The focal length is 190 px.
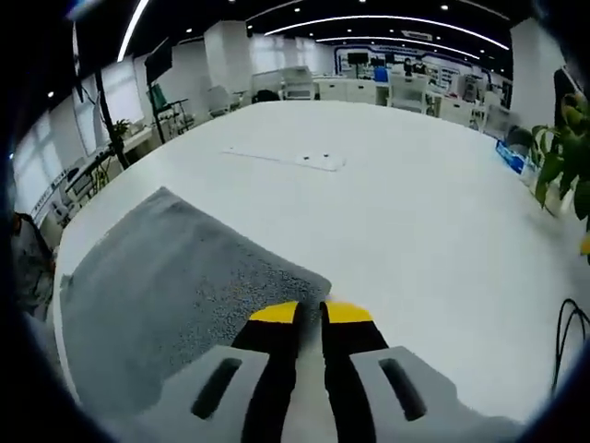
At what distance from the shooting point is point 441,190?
22.8cm

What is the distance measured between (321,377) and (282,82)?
295.4cm

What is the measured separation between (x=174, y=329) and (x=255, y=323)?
0.095 metres

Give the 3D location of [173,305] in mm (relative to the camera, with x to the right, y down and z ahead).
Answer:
(-113, 77, 127)

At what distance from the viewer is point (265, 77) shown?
2215mm

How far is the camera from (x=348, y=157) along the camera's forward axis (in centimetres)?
31.5

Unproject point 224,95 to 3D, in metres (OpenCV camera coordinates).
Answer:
(-1.330, -1.992, 2.585)

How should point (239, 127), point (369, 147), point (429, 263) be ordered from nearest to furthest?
point (429, 263) < point (369, 147) < point (239, 127)

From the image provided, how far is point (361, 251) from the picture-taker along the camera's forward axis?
17.1 centimetres

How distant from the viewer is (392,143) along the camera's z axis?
35.5 centimetres

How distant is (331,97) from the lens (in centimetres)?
223.0

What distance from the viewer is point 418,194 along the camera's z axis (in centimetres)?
22.5

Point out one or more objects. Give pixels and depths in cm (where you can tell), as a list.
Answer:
- towel (157, 295): 13.4 cm
- plant (562, 157)
- flat white strip (286, 159): 32.6 cm

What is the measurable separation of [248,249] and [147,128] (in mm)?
2561

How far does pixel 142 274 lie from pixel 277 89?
2.765 meters

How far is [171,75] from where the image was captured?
2.674 meters

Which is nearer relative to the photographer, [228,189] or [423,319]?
[423,319]

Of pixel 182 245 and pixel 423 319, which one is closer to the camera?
pixel 423 319
